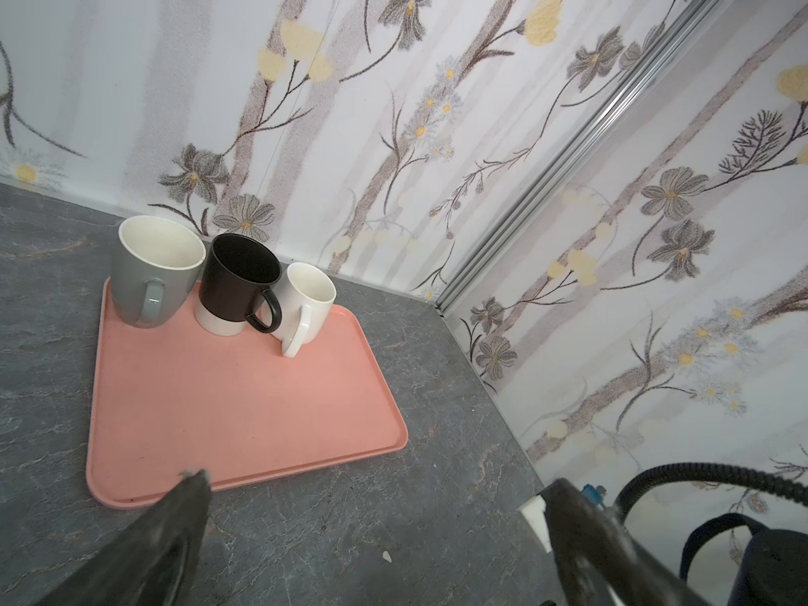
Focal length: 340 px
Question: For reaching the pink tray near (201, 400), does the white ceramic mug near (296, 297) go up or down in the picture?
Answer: down

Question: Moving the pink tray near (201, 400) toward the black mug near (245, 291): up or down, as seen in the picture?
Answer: up

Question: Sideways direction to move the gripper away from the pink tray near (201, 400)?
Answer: right

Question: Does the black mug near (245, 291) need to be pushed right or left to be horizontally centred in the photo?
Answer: right

